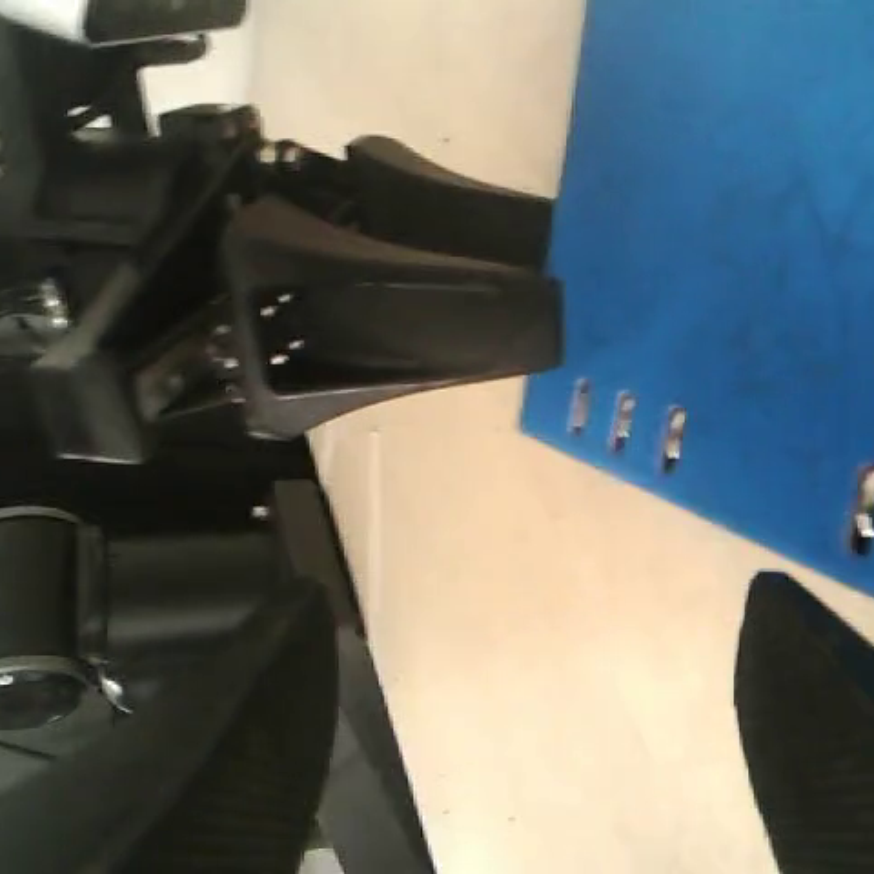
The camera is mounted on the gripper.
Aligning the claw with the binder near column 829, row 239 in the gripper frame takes 5.0 cm to the right and 4.4 cm up.
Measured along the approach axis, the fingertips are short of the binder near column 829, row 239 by 4.9 cm.
